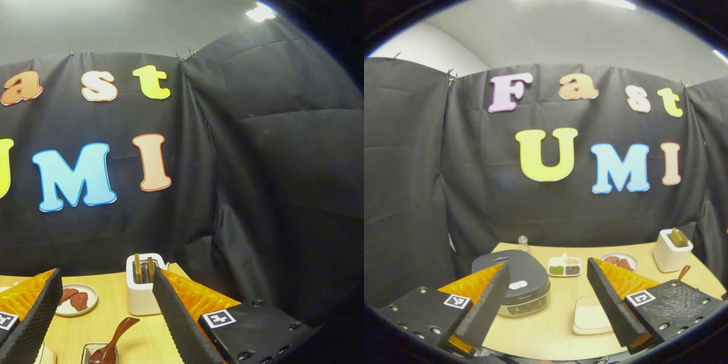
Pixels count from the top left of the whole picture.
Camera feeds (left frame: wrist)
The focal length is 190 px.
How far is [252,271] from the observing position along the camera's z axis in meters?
0.75

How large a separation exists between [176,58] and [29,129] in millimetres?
1112

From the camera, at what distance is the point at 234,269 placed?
806mm

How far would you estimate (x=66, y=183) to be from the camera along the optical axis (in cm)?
67.3

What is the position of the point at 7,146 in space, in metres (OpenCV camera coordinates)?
(-0.720, -0.202, 0.535)

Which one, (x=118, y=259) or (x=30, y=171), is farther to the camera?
(x=118, y=259)

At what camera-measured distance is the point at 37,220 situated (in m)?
0.60

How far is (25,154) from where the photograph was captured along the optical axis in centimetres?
58.6

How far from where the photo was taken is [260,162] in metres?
0.77

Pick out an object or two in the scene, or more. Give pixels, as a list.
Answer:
- chopstick holder [100, 360]

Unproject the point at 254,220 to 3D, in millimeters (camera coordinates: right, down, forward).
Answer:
(344, 184, 809)

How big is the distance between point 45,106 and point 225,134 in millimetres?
885

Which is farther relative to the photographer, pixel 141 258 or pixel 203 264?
pixel 203 264

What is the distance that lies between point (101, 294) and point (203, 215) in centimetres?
65.1

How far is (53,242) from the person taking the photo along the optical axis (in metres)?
0.63

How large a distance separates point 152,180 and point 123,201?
0.594 feet

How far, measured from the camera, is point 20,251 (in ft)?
1.78
